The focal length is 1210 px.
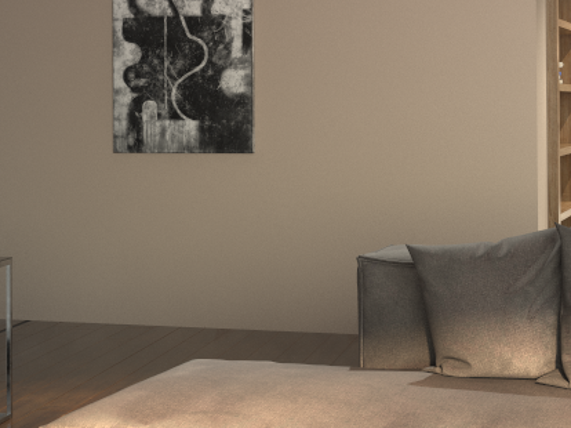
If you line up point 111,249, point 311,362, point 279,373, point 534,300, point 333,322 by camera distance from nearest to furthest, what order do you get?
point 534,300
point 279,373
point 311,362
point 333,322
point 111,249

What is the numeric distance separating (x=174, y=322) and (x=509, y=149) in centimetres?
190

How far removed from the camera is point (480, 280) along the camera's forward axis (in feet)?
9.82

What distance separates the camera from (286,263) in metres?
5.96

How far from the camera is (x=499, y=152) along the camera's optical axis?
550cm

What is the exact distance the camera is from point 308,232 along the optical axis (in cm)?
590

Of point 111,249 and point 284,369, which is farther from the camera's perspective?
point 111,249

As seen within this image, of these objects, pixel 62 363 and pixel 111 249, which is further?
pixel 111 249

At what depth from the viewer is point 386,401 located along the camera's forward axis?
278 cm

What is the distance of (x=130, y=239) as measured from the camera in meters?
6.27

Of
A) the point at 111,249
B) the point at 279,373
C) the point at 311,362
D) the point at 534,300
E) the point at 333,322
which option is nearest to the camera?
the point at 534,300

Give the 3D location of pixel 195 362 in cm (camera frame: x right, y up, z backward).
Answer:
(-24, -40, -342)

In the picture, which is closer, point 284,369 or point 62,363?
point 284,369

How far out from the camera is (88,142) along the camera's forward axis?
6320 mm

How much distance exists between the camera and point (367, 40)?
5702 millimetres

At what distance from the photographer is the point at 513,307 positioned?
116 inches

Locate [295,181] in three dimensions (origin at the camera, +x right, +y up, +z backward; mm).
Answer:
(52, 157, -5904)

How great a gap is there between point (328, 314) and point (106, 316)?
119 cm

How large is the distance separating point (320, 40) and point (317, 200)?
77 cm

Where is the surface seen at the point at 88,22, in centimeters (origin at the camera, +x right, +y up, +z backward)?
(-98, 97, -626)

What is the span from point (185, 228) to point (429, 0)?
1.67 meters

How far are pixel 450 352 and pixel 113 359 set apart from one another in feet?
8.96

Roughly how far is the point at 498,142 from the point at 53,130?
2.32 metres
